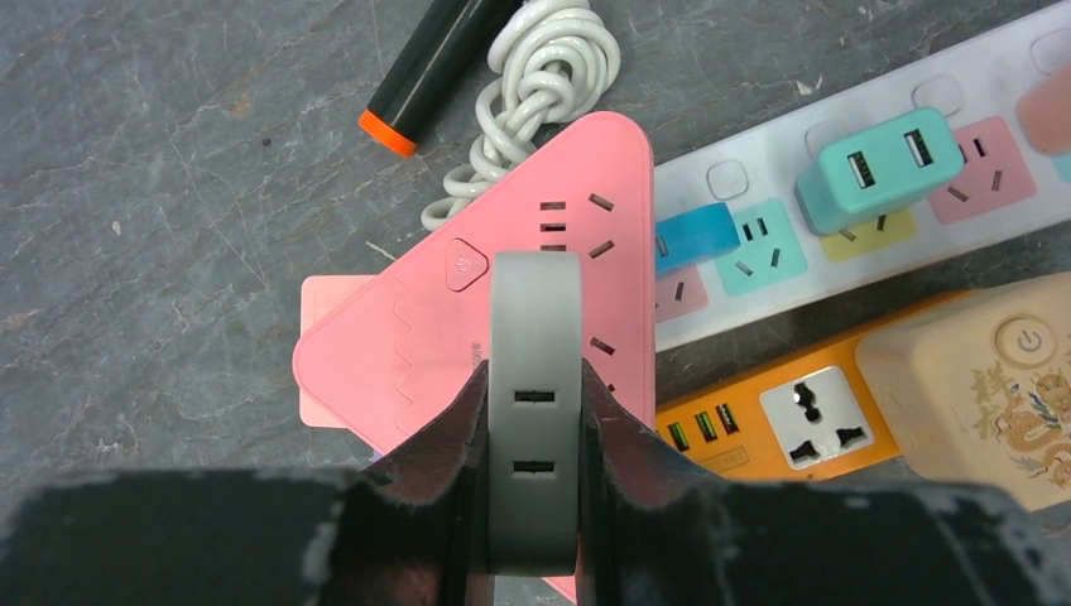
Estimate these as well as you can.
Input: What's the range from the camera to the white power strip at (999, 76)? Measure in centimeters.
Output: Around 20.7 centimetres.
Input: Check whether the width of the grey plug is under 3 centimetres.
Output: yep
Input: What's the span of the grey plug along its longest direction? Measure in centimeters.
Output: It's about 6.0 centimetres long.
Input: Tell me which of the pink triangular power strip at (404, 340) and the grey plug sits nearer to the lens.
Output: Going with the grey plug.
